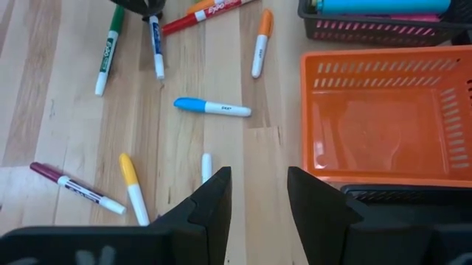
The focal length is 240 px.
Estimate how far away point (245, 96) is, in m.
0.272
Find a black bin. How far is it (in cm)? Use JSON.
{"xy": [384, 32], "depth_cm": 23.5}
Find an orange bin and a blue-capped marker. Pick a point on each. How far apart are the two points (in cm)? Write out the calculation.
Orange bin: pixel (387, 96), depth: about 24.4 cm
Blue-capped marker: pixel (192, 104), depth: about 26.6 cm
Difference across the image: about 20.4 cm
Depth difference = 26.6 - 24.4 = 2.2 cm
Straight-line distance = sqrt(difference across the image^2 + depth difference^2) = sqrt(20.4^2 + 2.2^2) = 20.5 cm
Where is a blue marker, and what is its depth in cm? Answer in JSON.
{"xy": [153, 18], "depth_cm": 30.6}
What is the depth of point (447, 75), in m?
0.217
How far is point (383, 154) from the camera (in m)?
0.232
